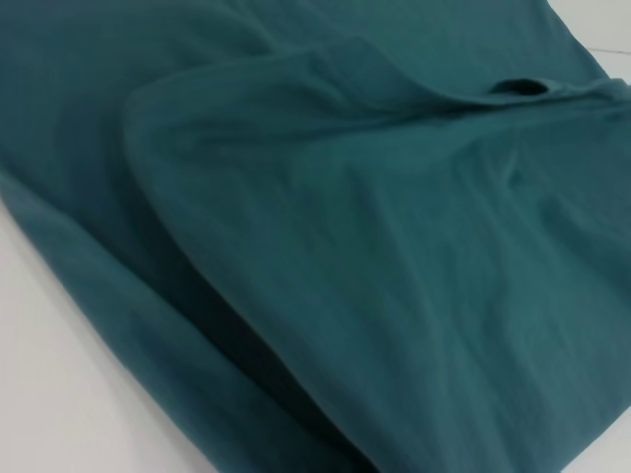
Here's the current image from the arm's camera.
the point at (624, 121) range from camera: 50 cm
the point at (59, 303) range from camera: 23 cm
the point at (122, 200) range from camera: 27 cm
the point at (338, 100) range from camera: 36 cm
